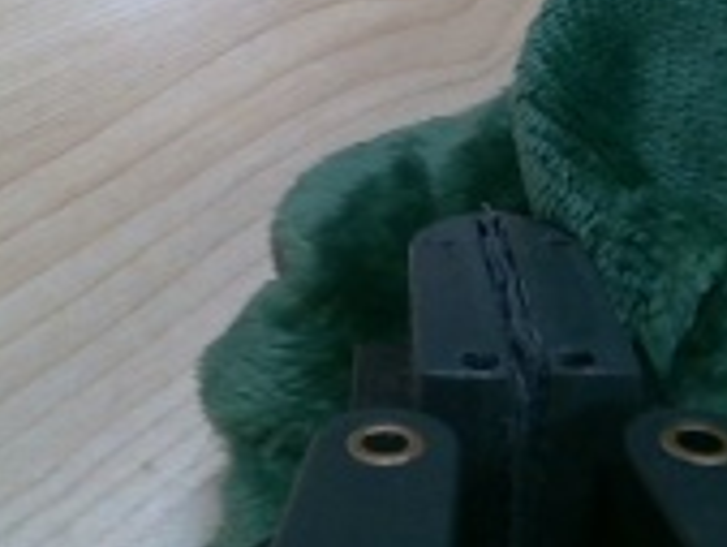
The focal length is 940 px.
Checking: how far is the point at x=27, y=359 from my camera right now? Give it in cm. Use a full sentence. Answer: Measured from the camera, the point at x=27, y=359 is 17.6 centimeters away.
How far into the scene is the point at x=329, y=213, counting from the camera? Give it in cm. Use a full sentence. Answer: The depth of the point at x=329, y=213 is 11.9 centimeters.
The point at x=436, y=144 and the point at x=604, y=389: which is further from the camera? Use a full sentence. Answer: Between the point at x=436, y=144 and the point at x=604, y=389, the more distant from the lens is the point at x=436, y=144.
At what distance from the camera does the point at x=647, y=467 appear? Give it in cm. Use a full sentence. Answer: Along the camera's viewing axis, the point at x=647, y=467 is 6.9 centimeters out.
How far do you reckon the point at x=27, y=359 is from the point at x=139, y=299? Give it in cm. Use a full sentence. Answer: Between the point at x=27, y=359 and the point at x=139, y=299, the distance is 2.3 centimeters.
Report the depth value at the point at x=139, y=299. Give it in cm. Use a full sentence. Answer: The distance from the camera to the point at x=139, y=299 comes out to 18.5 centimeters.
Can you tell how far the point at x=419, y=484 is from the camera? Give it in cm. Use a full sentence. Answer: From the lens, the point at x=419, y=484 is about 6.8 centimeters away.
